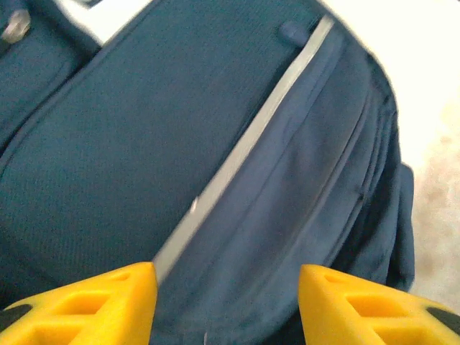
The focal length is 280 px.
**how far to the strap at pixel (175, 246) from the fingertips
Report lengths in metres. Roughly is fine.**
About 0.06 meters

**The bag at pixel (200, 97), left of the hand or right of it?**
Left

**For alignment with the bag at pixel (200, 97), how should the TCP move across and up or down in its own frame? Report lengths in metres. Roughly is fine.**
0.02 meters left, 0.04 meters up

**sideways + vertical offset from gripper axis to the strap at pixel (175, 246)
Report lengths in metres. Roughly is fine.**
0.03 meters left, 0.03 meters down

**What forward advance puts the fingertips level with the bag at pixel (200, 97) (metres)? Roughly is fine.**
About 0.12 meters

